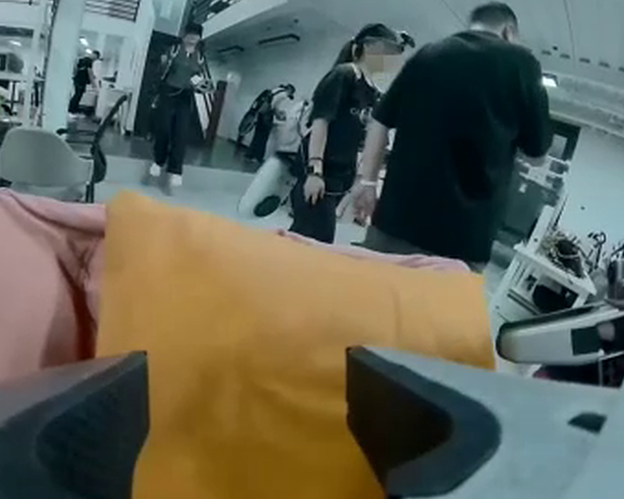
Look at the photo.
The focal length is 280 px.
Depth reading at the orange cloth at column 256, row 307? Roughly is fine.
Answer: 0.17 meters
At what distance from the camera does point column 426, row 4 appear? Roughly is fine.
Answer: 2.44 meters
How far does the camera sit from point column 235, row 378? Roughly is fine.
Answer: 0.15 meters
Camera-to-point column 289, row 28 range? Roughly is fine.
Answer: 3.97 meters
how far behind point column 243, row 233, depth-wise, is point column 338, row 43? Roughly is fine.
Answer: 3.40 meters
I want to know how far point column 78, row 41 is from the camera. Roughly is fine.
Answer: 1.54 meters
Is the separation between point column 402, row 131 and the camera under 0.44 meters?
Answer: no
